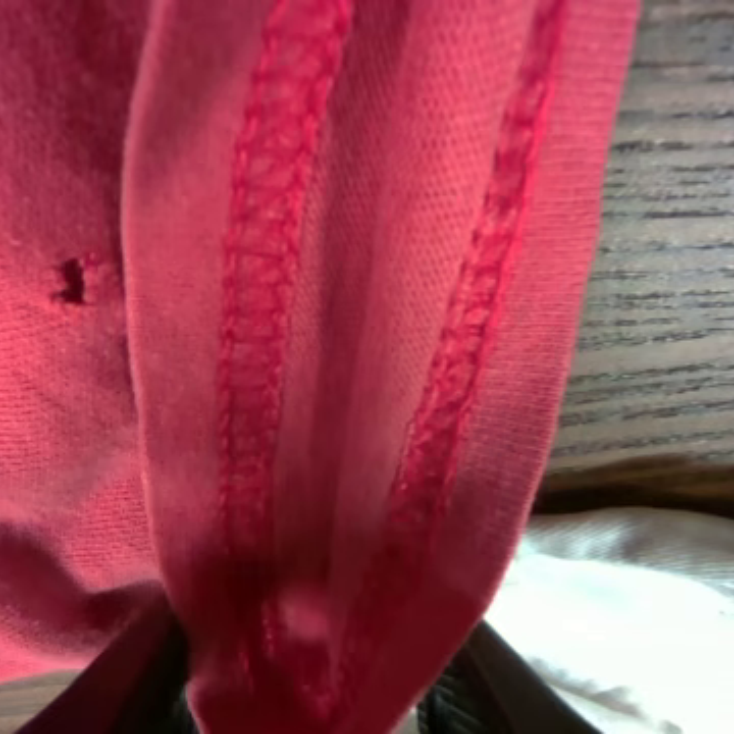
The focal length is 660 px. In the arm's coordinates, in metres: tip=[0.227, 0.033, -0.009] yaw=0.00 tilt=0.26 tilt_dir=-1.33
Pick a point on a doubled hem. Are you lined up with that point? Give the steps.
Doubled hem: at (266, 306)
Where the gripper would land: (318, 607)
Error right in the image: about -0.005 m
Error up in the image: about 0.049 m
Image right, in the arm's axes = (cos(yaw), sin(yaw)) = (cos(0.00), sin(0.00)) = (1.000, 0.000)
Image up, in the arm's axes = (-sin(yaw), cos(yaw)) = (0.000, 1.000)
Move = error right * image right + error up * image up = -0.005 * (1.000, 0.000) + 0.049 * (0.000, 1.000) = (-0.005, 0.049) m
New position = tip + move = (0.227, 0.033) + (-0.005, 0.049) = (0.222, 0.082) m
Distance to move = sqrt((-0.005)^2 + 0.049^2) = 0.049 m
Lined up (within 0.02 m)? 0.049 >= 0.02, so no
